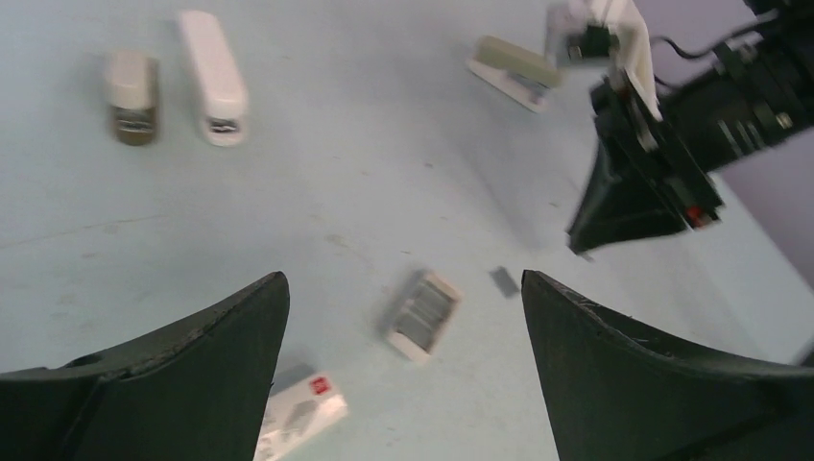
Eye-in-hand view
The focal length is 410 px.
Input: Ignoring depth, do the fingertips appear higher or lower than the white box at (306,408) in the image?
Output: The fingertips are higher in the image.
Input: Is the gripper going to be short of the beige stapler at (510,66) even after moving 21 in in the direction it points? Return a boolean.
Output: False
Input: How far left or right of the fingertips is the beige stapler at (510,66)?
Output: Roughly 11.6 cm to the right.
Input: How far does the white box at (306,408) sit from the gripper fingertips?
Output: 11.9 cm away.
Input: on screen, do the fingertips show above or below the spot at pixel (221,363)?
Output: The fingertips appear above the spot at pixel (221,363) in the image.
